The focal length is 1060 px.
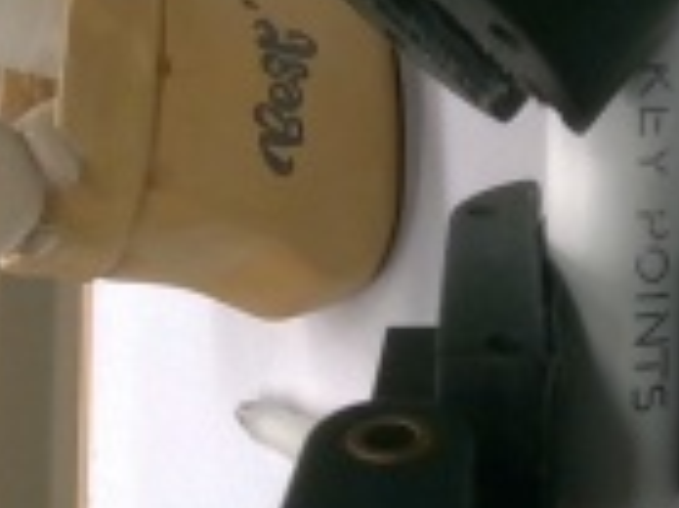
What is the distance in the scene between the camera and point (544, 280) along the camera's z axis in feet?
0.28

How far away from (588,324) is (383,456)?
0.02 metres

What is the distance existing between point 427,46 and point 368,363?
0.560 feet

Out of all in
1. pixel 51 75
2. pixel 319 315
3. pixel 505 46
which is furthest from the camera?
pixel 319 315

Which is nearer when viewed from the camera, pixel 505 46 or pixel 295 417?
pixel 505 46

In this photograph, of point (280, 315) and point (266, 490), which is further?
point (266, 490)

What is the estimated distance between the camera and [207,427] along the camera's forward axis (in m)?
0.35

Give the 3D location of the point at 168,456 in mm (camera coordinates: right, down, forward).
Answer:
(-56, 68, 375)

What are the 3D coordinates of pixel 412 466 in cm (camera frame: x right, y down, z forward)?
(0.5, 1.4, 6.9)

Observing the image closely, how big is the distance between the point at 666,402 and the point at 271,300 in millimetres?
172

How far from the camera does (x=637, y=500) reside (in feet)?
0.29

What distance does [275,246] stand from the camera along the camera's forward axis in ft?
0.77

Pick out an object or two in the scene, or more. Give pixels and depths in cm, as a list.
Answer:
- tan bear-shaped pen cup (192, 124): 22.1 cm

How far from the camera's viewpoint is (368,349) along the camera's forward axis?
258 mm

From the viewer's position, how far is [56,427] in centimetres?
152.8

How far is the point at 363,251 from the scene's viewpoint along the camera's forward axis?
0.24m

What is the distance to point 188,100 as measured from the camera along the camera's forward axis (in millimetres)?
221

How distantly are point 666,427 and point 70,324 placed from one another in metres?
1.52
